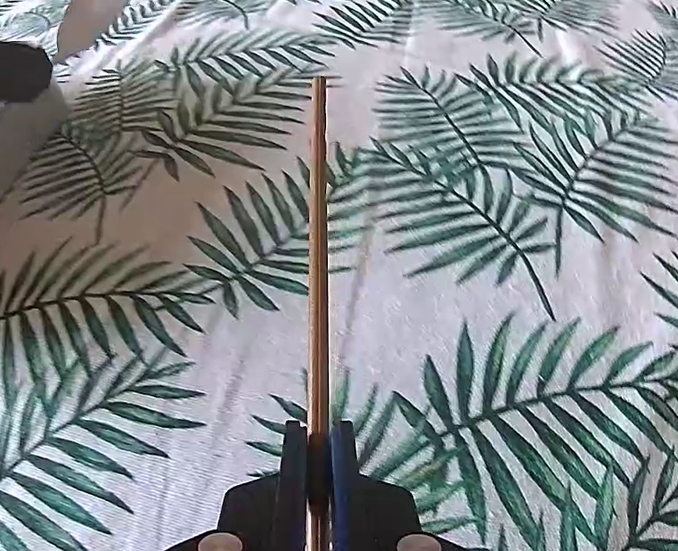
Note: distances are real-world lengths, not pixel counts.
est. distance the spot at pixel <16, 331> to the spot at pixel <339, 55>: 0.248 meters
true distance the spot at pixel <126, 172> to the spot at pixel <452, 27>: 0.239 meters
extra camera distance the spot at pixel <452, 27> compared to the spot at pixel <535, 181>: 0.102 meters
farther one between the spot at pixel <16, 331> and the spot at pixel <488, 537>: the spot at pixel <16, 331>
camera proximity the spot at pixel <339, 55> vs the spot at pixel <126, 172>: the spot at pixel <126, 172>
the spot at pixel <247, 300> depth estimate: 0.217 meters
